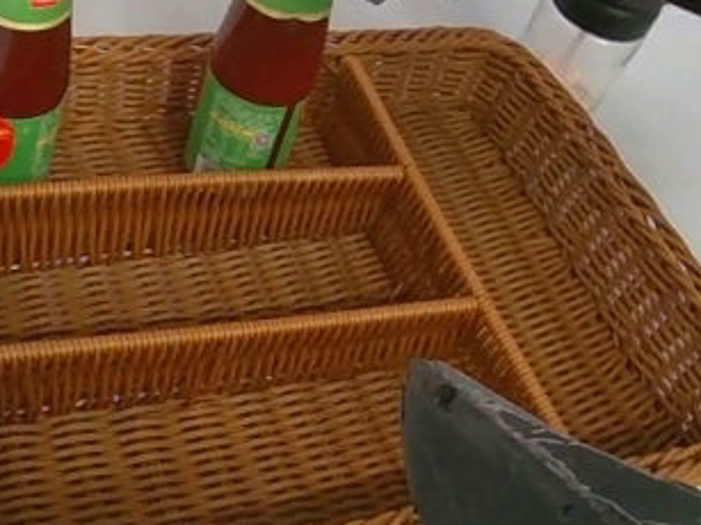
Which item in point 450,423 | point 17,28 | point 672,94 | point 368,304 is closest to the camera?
point 450,423

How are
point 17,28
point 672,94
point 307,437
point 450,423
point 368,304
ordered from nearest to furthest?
point 450,423 < point 17,28 < point 307,437 < point 368,304 < point 672,94

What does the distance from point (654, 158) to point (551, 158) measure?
13.2 centimetres

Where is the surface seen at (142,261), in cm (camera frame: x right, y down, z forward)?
(-10.5, 0.0, 48.5)

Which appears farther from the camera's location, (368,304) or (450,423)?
(368,304)

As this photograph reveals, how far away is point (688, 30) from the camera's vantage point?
827mm

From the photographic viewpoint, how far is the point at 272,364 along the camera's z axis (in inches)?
17.35

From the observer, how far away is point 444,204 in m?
0.589

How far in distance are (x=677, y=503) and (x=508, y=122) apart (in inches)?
21.20

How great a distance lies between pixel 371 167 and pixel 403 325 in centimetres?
9.4

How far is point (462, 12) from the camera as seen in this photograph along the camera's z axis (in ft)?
2.431

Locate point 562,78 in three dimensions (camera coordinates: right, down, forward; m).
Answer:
(0.124, -0.111, 0.631)

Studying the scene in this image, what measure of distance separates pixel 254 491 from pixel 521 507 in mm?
333

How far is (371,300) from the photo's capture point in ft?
1.715

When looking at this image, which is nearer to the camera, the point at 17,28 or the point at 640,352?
the point at 17,28

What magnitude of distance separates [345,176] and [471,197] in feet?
0.403

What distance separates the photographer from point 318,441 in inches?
17.99

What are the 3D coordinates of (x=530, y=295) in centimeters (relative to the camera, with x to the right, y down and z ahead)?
(9.4, 1.8, 56.2)

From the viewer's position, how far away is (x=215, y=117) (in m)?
0.477

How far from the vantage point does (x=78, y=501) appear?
1.287 ft

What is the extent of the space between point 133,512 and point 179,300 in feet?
0.388

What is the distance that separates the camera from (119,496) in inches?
15.75

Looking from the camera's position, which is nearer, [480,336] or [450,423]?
[450,423]
